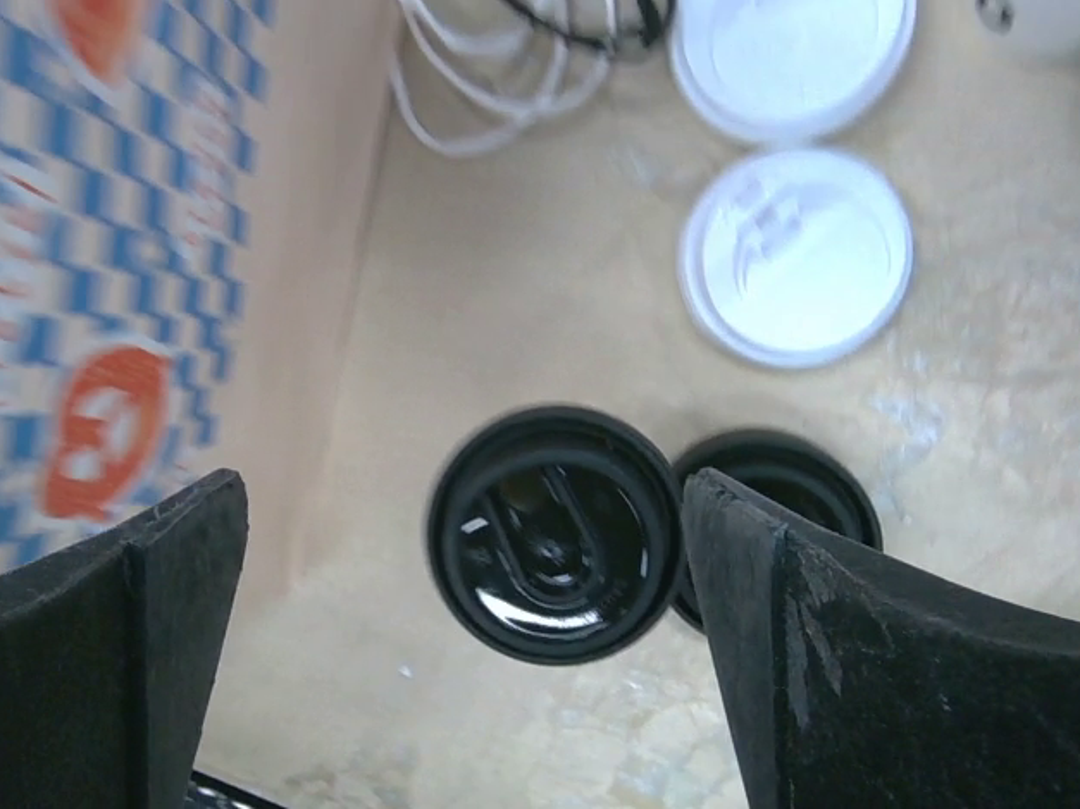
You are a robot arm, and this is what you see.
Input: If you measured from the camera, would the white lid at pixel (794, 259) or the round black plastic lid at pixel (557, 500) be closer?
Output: round black plastic lid
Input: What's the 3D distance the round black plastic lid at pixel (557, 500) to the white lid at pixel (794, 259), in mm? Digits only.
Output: 147
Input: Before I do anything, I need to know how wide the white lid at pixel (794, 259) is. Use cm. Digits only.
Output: 8.8
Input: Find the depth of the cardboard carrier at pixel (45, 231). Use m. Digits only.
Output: 0.167
